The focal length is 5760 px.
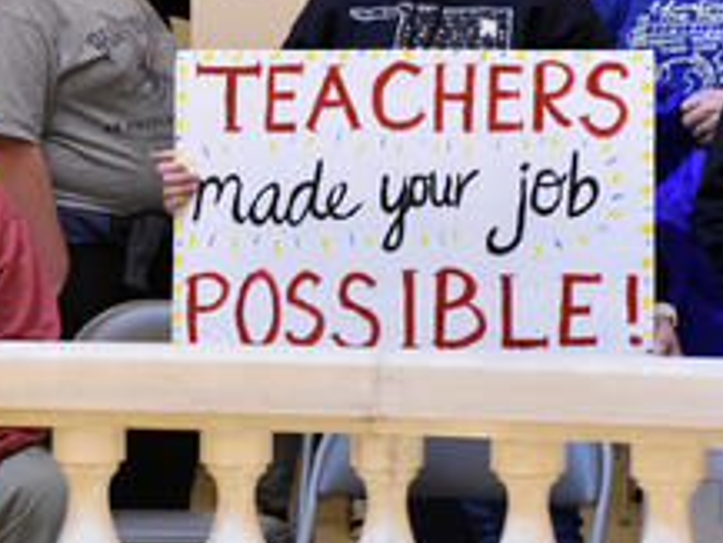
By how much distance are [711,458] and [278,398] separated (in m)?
2.02

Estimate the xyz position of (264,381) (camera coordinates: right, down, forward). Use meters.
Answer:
(-0.14, 0.16, 8.21)

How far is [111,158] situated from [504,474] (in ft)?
12.5

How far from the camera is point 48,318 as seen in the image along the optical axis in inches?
399

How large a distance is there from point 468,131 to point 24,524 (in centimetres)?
101

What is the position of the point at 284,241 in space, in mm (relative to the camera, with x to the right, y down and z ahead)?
(-127, -50, 9576)

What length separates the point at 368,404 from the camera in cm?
820

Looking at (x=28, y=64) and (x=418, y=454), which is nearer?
(x=418, y=454)

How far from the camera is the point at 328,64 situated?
9573mm

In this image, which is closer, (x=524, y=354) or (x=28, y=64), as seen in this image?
(x=524, y=354)

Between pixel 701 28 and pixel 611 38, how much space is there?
0.96 feet

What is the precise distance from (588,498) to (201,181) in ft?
2.74

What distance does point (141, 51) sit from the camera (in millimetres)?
11946

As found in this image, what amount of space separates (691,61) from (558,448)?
312 centimetres

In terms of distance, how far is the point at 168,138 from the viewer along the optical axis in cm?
1207

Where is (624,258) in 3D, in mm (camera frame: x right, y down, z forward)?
(433, -22, 9466)

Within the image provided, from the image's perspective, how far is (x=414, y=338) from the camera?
31.3 feet

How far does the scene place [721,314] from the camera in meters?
11.0

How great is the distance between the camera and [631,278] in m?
9.47

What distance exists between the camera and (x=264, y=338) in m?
9.57

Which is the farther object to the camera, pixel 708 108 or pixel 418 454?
pixel 708 108
